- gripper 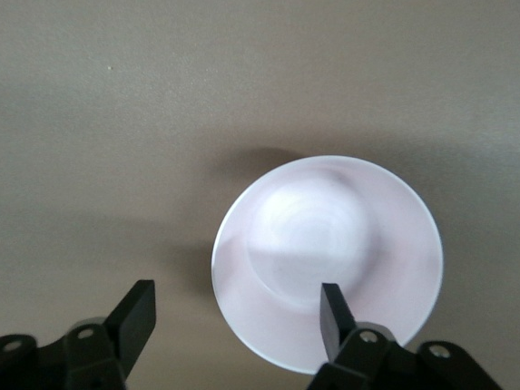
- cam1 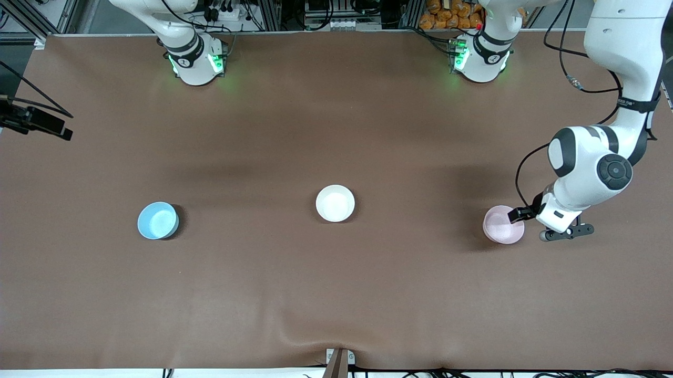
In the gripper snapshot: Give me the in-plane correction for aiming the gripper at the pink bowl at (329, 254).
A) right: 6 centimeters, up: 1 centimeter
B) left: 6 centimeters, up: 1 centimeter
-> A
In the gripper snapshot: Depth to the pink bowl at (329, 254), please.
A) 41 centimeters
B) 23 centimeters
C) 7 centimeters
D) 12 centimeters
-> B
